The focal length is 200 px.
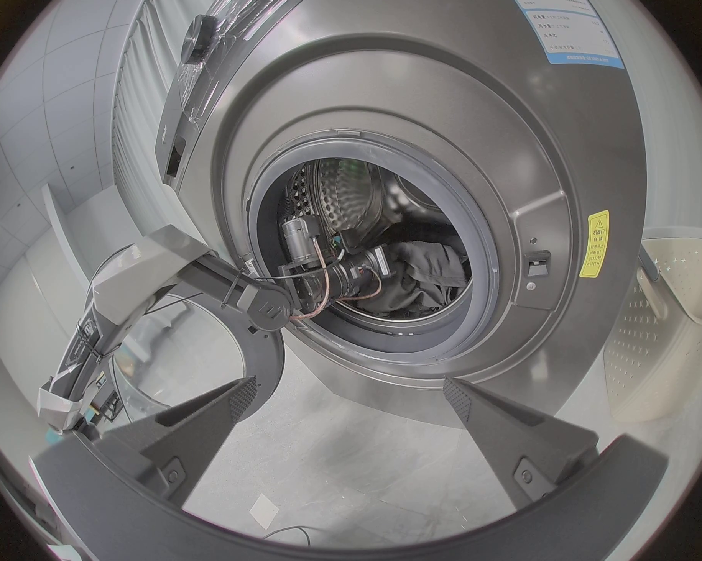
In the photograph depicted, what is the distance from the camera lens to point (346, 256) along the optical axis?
11.42 inches

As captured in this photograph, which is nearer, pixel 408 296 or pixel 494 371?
pixel 494 371

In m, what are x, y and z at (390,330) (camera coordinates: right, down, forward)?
(0.069, 0.089, 0.342)

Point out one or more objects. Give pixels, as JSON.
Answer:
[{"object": "drum", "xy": [429, 273]}, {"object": "basket", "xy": [660, 330]}]

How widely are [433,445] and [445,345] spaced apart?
0.360m

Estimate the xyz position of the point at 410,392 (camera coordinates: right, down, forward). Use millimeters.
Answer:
(117, 221, 352)

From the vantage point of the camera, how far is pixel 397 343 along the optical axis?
12.41 inches

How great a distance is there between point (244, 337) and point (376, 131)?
1.211ft

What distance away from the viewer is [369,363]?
353 millimetres

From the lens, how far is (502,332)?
0.573 feet

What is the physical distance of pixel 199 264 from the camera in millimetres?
184

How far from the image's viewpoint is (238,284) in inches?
8.38

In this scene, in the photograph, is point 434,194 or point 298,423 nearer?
point 434,194

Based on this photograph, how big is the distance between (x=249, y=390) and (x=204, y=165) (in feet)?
0.933

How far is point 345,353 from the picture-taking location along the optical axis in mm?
369

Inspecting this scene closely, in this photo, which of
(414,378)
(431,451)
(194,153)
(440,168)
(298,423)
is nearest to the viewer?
(440,168)

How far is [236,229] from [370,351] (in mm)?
294

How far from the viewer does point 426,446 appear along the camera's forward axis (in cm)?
38.5
